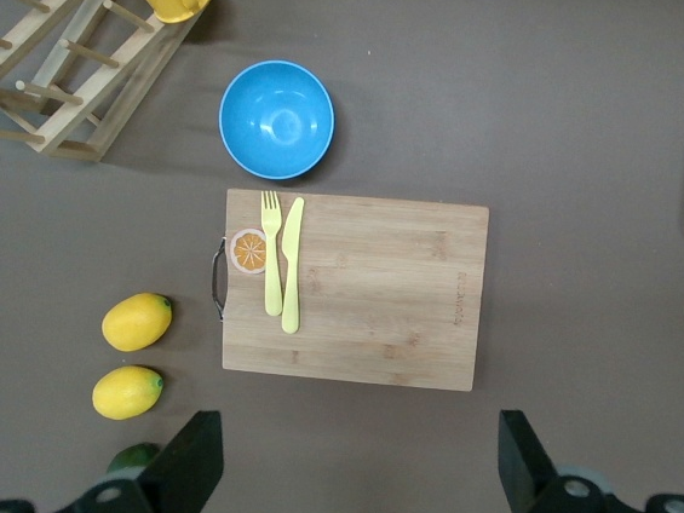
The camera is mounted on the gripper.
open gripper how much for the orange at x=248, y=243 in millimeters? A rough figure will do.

46

